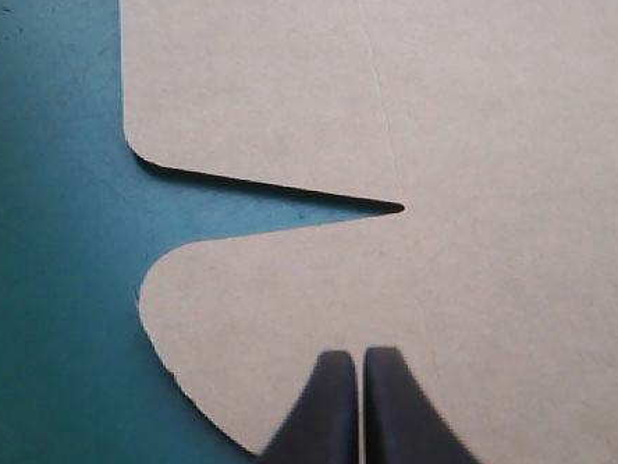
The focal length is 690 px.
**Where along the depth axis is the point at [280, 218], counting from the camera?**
~24.3 cm

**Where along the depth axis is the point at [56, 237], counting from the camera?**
~23.8 cm

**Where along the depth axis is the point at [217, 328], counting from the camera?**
~22.7 cm

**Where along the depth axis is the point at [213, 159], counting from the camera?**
~25.2 cm

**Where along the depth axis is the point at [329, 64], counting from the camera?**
~27.0 cm

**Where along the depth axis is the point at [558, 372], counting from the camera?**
~22.2 cm

